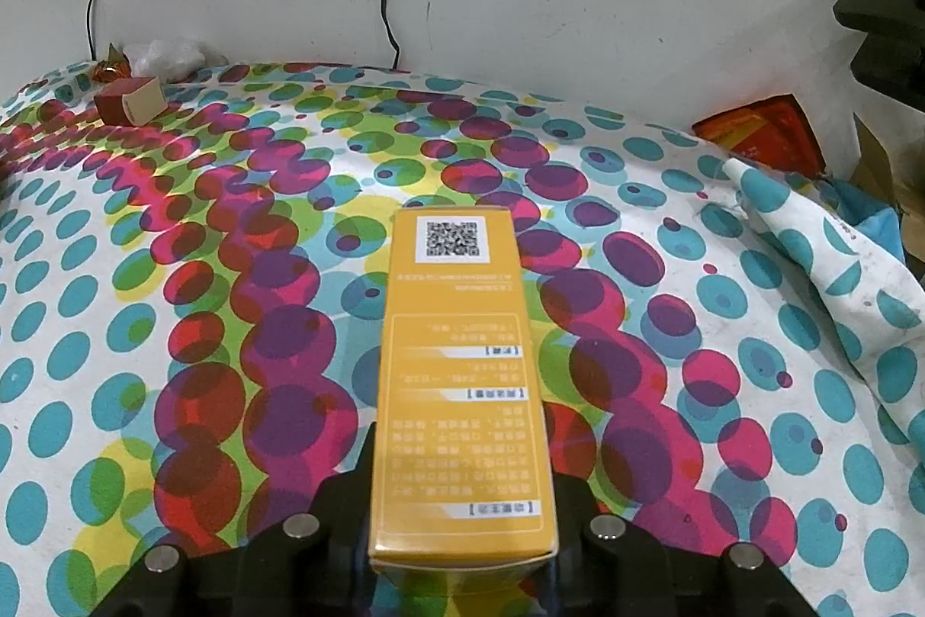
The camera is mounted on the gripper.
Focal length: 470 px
The horizontal direction the long yellow box @ (462, 366) must move in the image to reach the white wad is left.
the depth move for the small red box @ (128, 99) to reach the long yellow box @ (462, 366), relative to the camera, is closer
Sliding the white wad over to the long yellow box @ (462, 366) would move it in the image in this vertical direction: down.
Since the long yellow box @ (462, 366) won't move, the small red box @ (128, 99) must go to the right in the image to meet it.
